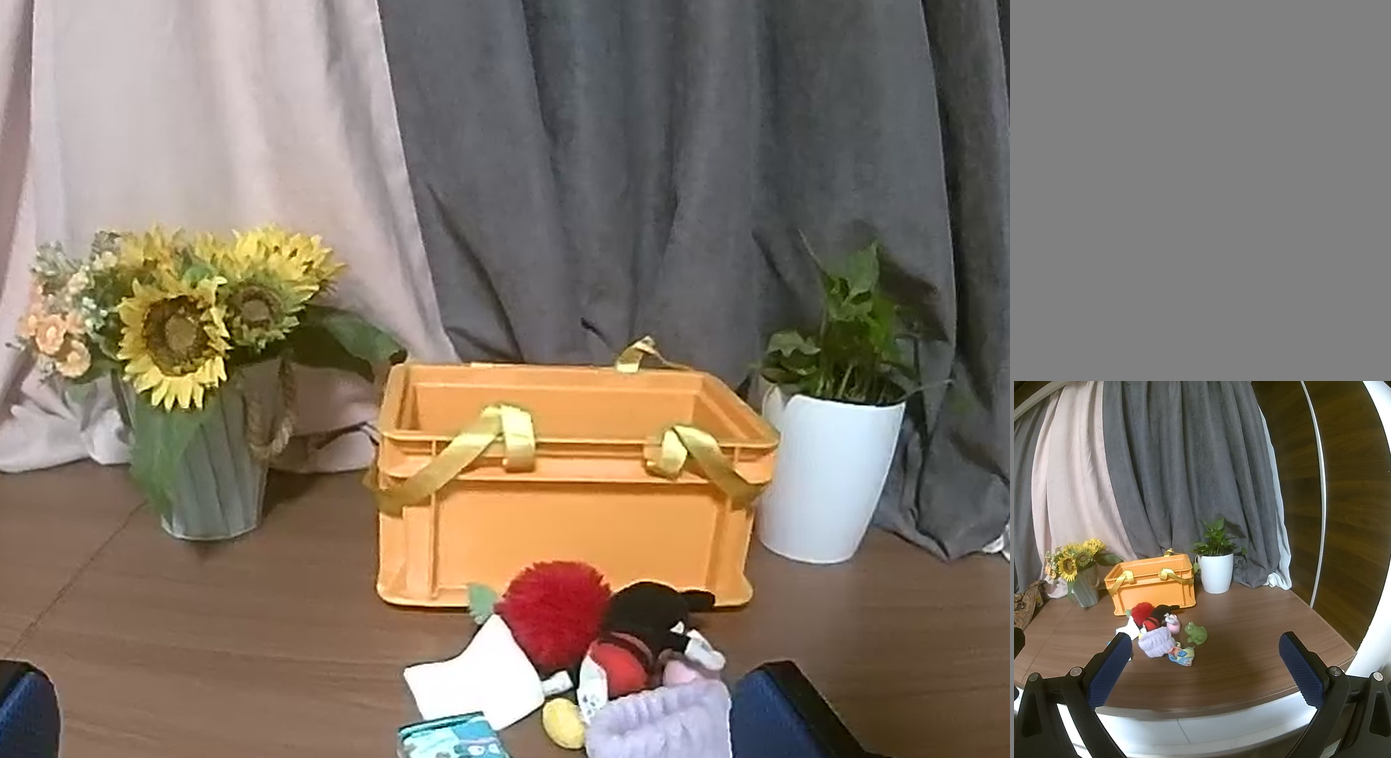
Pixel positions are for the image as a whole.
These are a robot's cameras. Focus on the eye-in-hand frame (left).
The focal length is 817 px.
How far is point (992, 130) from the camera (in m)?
0.510
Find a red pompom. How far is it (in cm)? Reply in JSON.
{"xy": [550, 609], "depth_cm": 49.5}
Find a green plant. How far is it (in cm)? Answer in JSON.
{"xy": [835, 450], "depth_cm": 59.8}
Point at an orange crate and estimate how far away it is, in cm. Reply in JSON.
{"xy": [564, 510], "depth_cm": 56.1}
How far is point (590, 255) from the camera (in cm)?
74.5
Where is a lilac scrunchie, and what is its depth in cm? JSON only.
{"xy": [656, 749], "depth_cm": 37.1}
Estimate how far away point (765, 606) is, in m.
0.585
